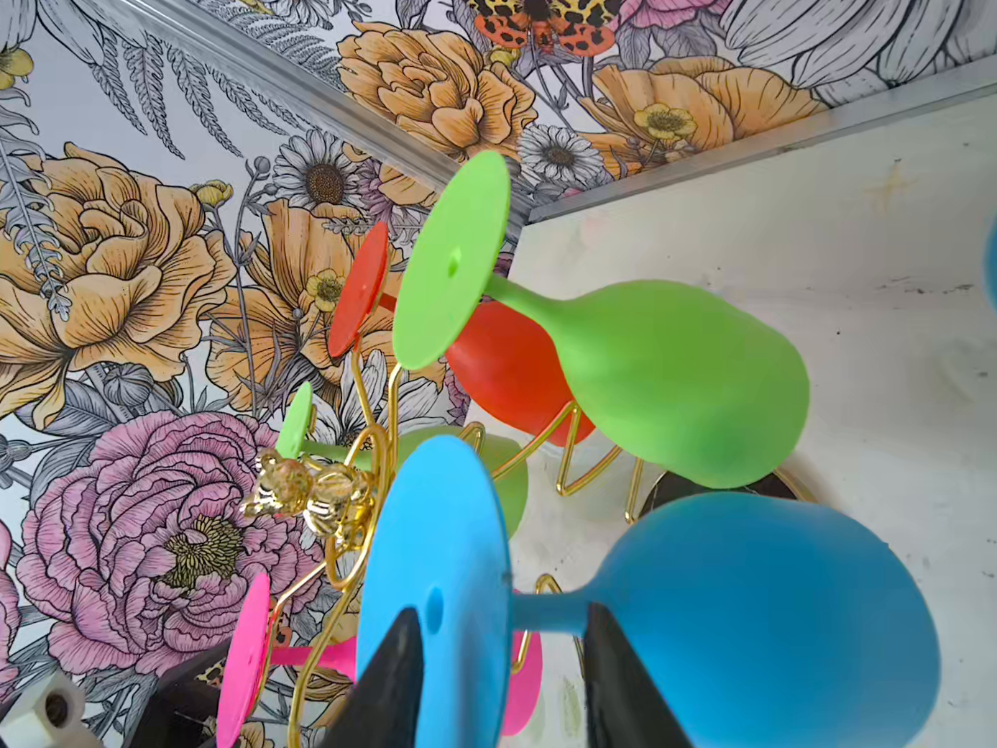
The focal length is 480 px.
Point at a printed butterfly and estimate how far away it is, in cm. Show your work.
Position in the image: (565, 19)
Opposite edges: (473, 9), (613, 17)
Size in pixels = √((613 − 473)² + (17 − 9)²) = 140 px
Physical size ≈ 13.3 cm
Distance from the camera = focal length × physical size / size in pixels = 480 × 13.3 / 140 = 45.6 cm
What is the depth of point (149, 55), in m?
0.59
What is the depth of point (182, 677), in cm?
36.1
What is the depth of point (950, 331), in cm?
29.4
